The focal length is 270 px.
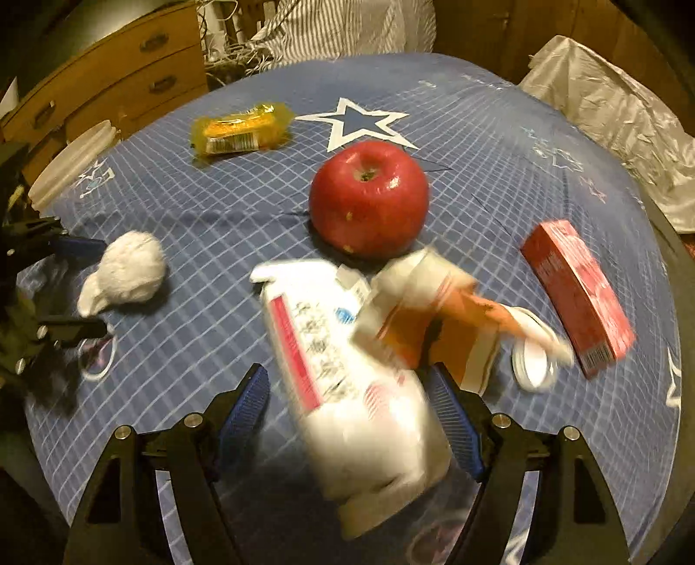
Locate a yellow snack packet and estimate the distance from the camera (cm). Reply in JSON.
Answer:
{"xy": [243, 130], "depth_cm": 21.8}

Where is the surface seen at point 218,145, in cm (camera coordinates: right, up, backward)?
(-13.3, 15.8, -22.0)

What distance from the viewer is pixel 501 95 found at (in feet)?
1.451

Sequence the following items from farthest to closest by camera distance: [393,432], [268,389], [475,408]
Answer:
[268,389]
[393,432]
[475,408]

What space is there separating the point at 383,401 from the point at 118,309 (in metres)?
0.191

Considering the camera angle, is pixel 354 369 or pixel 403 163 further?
pixel 403 163

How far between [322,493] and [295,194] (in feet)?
0.691

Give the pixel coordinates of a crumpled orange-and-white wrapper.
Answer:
[434, 313]

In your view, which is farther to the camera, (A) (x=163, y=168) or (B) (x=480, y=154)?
(B) (x=480, y=154)

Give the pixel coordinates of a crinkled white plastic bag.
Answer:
(608,113)

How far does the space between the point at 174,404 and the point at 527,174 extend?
1.410 ft

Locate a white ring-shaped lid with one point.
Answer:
(534, 365)

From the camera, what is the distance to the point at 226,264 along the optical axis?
17.1 centimetres

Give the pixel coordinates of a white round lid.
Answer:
[73, 160]

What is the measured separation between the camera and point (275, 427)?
4.93 inches

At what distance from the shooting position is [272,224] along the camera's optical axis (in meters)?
0.191

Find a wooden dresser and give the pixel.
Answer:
[108, 65]

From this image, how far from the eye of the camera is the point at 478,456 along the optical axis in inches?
2.46

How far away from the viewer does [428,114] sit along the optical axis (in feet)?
1.014

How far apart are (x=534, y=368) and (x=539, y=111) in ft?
2.486

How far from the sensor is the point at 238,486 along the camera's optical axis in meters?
0.108

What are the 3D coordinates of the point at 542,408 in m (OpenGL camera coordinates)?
(0.138, -0.077, -0.140)

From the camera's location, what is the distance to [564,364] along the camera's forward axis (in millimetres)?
155
